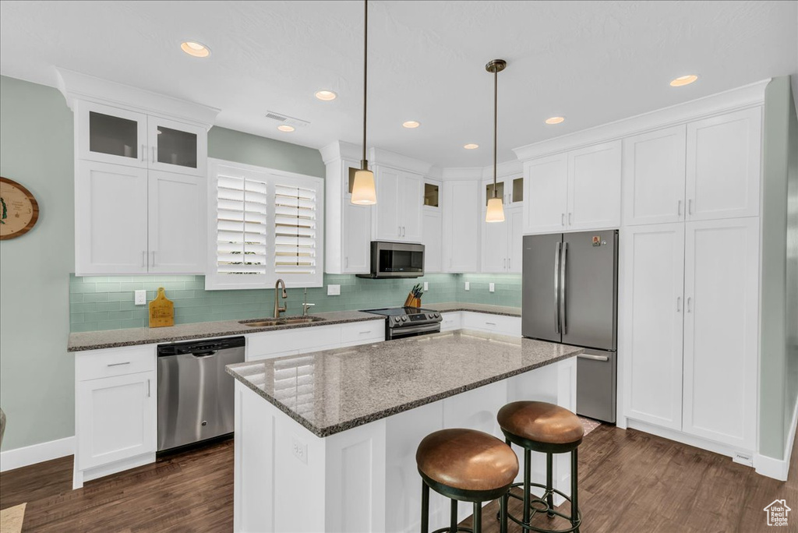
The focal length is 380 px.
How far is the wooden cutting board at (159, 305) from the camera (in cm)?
314.5
